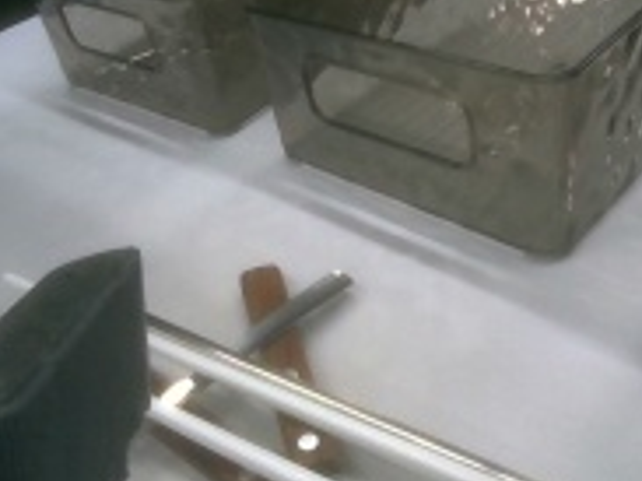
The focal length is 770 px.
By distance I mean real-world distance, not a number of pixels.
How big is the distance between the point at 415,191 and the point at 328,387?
96mm

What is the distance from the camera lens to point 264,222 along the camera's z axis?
332 mm

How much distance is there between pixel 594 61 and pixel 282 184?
0.511 feet

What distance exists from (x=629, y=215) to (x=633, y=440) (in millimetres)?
105

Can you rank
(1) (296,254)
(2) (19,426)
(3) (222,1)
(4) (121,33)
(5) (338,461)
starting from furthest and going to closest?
(4) (121,33)
(3) (222,1)
(1) (296,254)
(5) (338,461)
(2) (19,426)

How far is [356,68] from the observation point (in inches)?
11.38

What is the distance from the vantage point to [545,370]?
244mm

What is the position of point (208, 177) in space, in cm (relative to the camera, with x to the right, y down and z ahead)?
(-5.4, -3.0, 36.8)

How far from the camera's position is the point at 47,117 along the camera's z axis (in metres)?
0.446

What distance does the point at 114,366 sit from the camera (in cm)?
8.5

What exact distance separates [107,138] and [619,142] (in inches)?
10.37

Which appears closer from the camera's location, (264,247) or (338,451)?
(338,451)

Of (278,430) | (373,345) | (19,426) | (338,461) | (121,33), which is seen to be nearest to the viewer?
(19,426)

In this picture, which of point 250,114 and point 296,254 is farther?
point 250,114

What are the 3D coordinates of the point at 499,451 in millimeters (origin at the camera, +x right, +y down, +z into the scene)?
(53, 62, 224)

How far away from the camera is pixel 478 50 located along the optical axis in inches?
16.39

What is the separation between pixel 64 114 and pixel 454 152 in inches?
10.06

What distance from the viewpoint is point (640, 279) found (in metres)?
0.267

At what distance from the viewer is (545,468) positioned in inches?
8.55

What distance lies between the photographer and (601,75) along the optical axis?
248mm

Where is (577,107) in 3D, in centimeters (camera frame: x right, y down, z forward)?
(8.2, -4.3, 24.4)

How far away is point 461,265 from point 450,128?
52 mm

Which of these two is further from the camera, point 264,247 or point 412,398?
point 264,247
